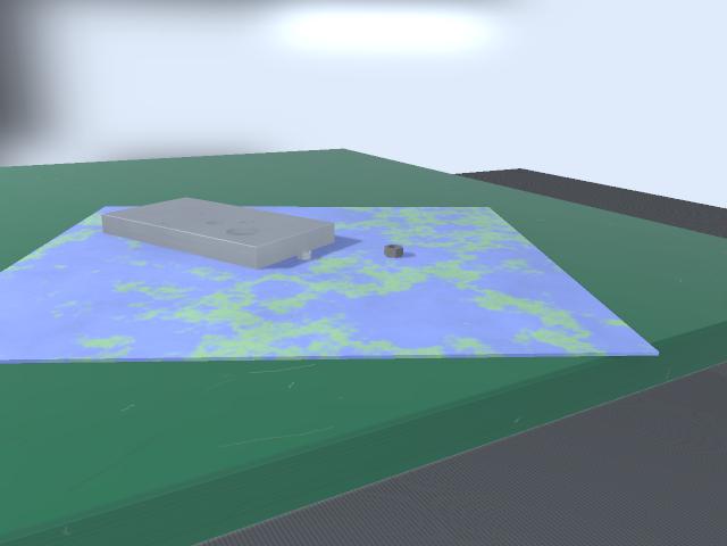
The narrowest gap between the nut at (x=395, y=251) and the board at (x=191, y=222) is 5 centimeters.
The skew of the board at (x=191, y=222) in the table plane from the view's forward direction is 57°.
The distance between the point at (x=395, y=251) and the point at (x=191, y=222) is 17 centimeters.
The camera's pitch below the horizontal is 18°.
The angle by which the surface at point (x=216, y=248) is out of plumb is 0°.
